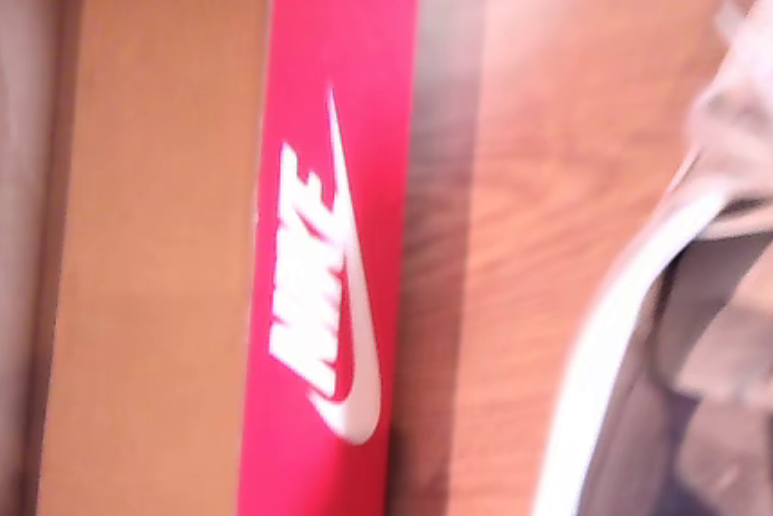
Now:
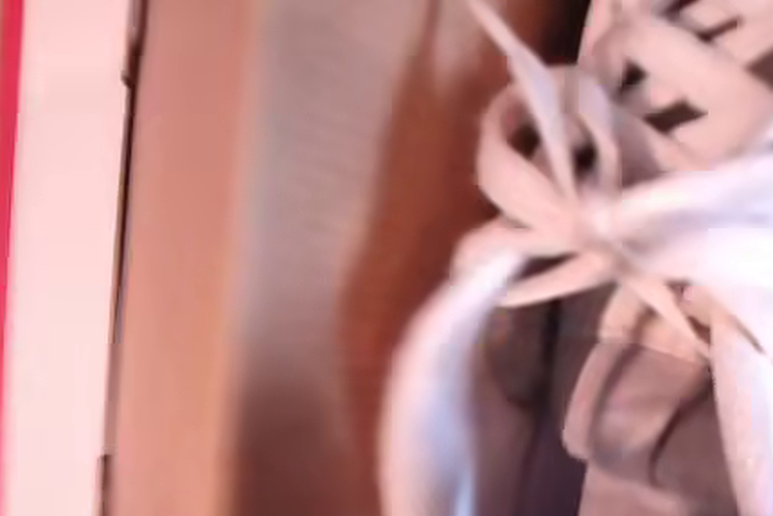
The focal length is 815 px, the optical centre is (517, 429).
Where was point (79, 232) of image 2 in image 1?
out of view
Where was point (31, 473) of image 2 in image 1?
out of view
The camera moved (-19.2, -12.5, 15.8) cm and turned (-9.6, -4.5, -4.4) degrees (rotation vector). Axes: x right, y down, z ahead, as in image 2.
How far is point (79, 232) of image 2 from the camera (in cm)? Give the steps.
Match in image 1: out of view, so can't triangulate
Estimated depth ≈ 30.0 cm
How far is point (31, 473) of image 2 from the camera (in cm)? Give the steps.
Match in image 1: out of view, so can't triangulate
Estimated depth ≈ 30.9 cm
